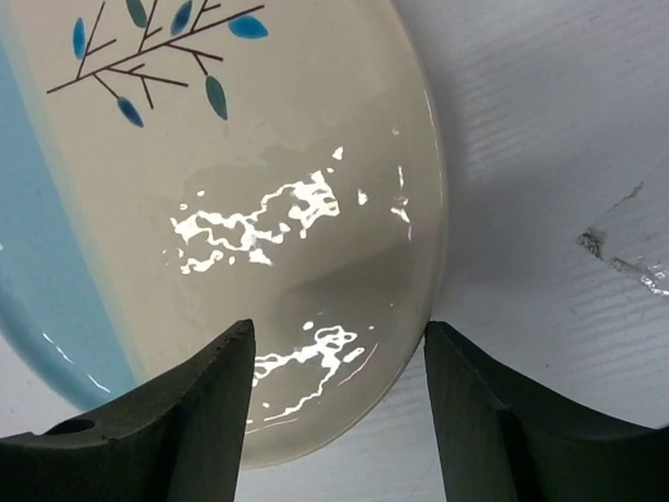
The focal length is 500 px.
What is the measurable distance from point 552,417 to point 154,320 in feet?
0.52

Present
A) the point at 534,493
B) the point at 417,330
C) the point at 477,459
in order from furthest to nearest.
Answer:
the point at 417,330 > the point at 477,459 > the point at 534,493

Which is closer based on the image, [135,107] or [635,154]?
[635,154]

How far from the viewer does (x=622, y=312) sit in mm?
152

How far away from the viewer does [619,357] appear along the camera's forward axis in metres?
0.15

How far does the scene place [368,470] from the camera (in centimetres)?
19.8

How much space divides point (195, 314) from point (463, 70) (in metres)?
0.13

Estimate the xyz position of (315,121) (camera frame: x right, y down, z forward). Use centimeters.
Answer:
(-0.6, -4.0, 15.4)

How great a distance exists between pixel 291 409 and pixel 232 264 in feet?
0.19

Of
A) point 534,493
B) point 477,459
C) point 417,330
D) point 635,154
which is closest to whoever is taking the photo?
point 534,493

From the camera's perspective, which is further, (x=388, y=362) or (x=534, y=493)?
(x=388, y=362)

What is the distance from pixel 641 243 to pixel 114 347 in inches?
7.73

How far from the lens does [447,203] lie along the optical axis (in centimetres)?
15.4

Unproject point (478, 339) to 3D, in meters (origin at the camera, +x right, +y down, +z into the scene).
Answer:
(0.049, 0.030, 0.169)

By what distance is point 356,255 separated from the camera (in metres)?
0.16

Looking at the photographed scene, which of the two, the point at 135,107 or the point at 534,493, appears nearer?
the point at 534,493

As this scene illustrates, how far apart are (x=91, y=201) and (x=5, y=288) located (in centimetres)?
6.9

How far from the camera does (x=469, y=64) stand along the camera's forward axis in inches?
5.88

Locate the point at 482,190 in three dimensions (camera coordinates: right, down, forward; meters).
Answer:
(0.046, -0.019, 0.157)

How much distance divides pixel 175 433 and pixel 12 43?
0.575 feet

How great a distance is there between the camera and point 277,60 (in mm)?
153

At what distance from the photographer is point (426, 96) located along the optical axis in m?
0.15

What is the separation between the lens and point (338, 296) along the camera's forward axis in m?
0.17
